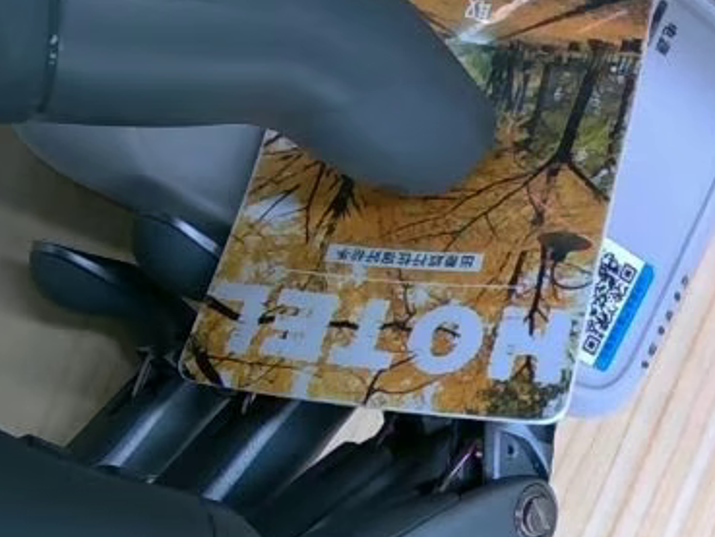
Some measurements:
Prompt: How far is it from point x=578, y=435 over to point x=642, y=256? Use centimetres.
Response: roughly 6.0cm

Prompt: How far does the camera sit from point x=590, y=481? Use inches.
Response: roughly 8.2in

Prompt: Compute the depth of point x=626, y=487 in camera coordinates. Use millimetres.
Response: roughly 214mm

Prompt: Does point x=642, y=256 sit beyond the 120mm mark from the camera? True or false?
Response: true

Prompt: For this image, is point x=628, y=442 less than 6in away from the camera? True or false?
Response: false

